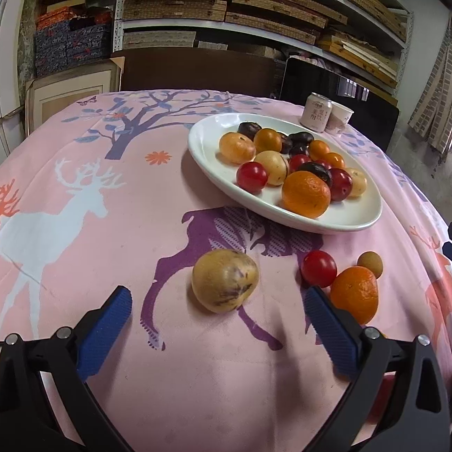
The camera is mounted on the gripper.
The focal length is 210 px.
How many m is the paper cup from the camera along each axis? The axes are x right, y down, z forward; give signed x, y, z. (0.302, -0.278, 0.415)
